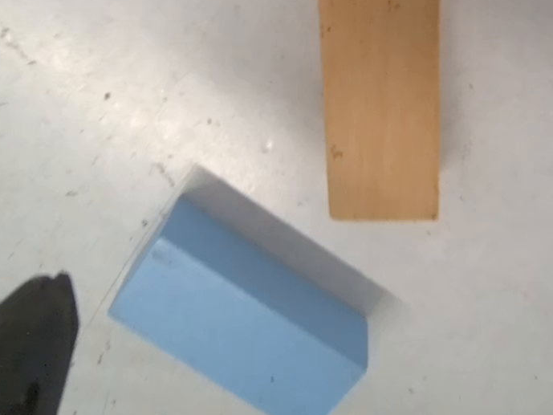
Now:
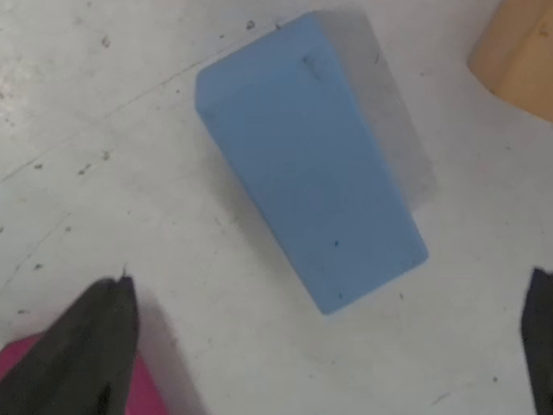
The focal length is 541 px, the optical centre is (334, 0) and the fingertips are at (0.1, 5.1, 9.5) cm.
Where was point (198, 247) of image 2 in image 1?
[209, 392]
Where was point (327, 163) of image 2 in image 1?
[226, 321]
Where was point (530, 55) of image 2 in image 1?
[339, 176]
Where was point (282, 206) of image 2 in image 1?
[212, 363]
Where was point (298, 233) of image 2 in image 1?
[239, 379]
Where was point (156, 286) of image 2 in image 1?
out of view
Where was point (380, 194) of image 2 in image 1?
[285, 333]
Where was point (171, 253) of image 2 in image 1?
[191, 400]
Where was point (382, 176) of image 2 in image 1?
[278, 320]
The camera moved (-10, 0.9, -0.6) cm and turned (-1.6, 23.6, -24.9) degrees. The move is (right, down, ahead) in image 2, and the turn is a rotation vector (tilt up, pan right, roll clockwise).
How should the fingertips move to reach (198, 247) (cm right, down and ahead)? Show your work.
In image 1: (209, 392)
Lens distortion: small
Corrected for the turn = (209, 392) rotated by (1.6, -23.6, 24.9) degrees = (-270, 312)
Parallax in x = -270 - 198 = -468 px
Pixels from centre = -270 - 334 = -604 px
Depth = (focal length * move right - pixels from centre * move ahead) / parallax = (541 * (-10) - (-604) * (-0.6)) / (-468) = (-5410 - 362.4) / (-468) = -5772.4 / (-468) = 12.3 cm
Right of the camera: about -3.1 cm
Down from the camera: about 5.2 cm
Offset = (right, down, depth) - fingertips = (-3.1, 5.2, 12.3) - (0.1, 5.1, 9.5) = (-3.2, 0.1, 2.8) cm
Would the fingertips close on that exact spot? no
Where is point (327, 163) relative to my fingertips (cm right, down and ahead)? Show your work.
In image 1: (226, 321)
Lens distortion: small
Corrected for the turn = (226, 321) rotated by (1.6, -23.6, 24.9) degrees = (-200, 233)
Parallax in x = -200 - 327 = -527 px
Pixels from centre = -200 - 334 = -534 px
Depth = (focal length * move right - pixels from centre * move ahead) / parallax = (541 * (-10) - (-534) * (-0.6)) / (-527) = (-5410 - 320.4) / (-527) = -5730.4 / (-527) = 10.9 cm
Right of the camera: about -0.1 cm
Down from the camera: about 3.1 cm
Offset = (right, down, depth) - fingertips = (-0.1, 3.1, 10.9) - (0.1, 5.1, 9.5) = (-0.2, -2.0, 1.4) cm
Would the fingertips close on that exact spot? no
